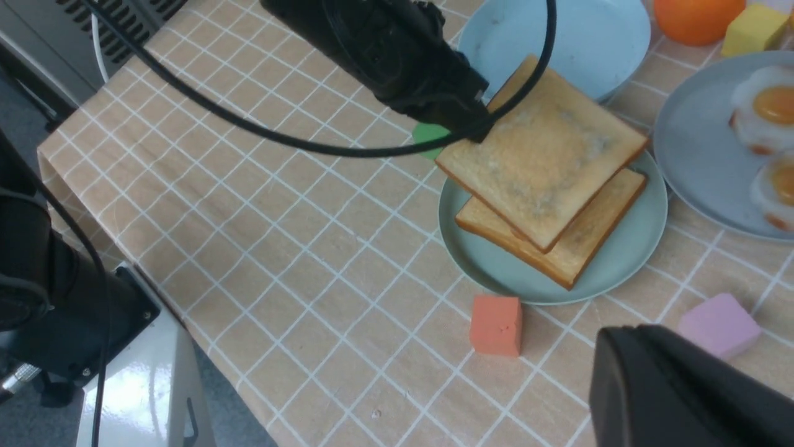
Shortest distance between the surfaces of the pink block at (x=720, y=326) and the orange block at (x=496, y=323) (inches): 4.1 inches
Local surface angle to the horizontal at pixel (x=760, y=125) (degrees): 1°
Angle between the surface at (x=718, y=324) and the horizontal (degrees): 2°
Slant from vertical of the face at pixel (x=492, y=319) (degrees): 88°
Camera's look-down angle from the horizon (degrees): 55°
